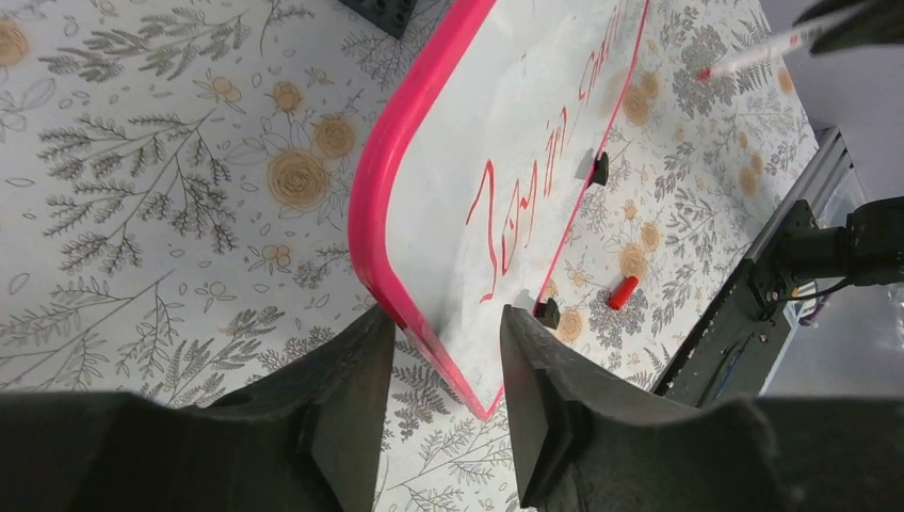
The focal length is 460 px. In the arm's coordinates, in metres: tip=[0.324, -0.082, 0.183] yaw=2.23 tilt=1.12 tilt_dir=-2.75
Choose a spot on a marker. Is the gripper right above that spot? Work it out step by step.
Marker: pixel (783, 43)
Going straight down, the gripper lands at: (447, 318)
Offset right in the image ≈ 0.174 m
Offset up in the image ≈ 0.142 m
Image right, in the arm's axes = (cos(yaw), sin(yaw)) = (cos(2.23), sin(2.23)) = (-0.612, 0.790)
Image up, in the arm's axes = (-sin(yaw), cos(yaw)) = (-0.790, -0.612)
Move = offset right × image right + offset up × image up = 0.174 × (-0.612, 0.790) + 0.142 × (-0.790, -0.612) = (-0.219, 0.051) m
New position = tip + move = (0.324, -0.082) + (-0.219, 0.051) = (0.105, -0.031) m
Length of the move = √((-0.219)² + 0.051²) = 0.225 m
Lined up (within 0.02 m)? 0.225 ≥ 0.02, so no
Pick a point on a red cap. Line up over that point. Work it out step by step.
Red cap: pixel (619, 298)
Going straight down, the gripper lands at: (447, 318)
Offset right in the image ≈ 0.276 m
Offset up in the image ≈ 0.034 m
Image right, in the arm's axes = (cos(yaw), sin(yaw)) = (cos(2.23), sin(2.23)) = (-0.612, 0.790)
Image up, in the arm's axes = (-sin(yaw), cos(yaw)) = (-0.790, -0.612)
Move = offset right × image right + offset up × image up = 0.276 × (-0.612, 0.790) + 0.034 × (-0.790, -0.612) = (-0.196, 0.197) m
New position = tip + move = (0.324, -0.082) + (-0.196, 0.197) = (0.128, 0.115) m
Length of the move = √((-0.196)² + 0.197²) = 0.278 m
Lined up already (within 0.02 m)? 0.278 ≥ 0.02, so no
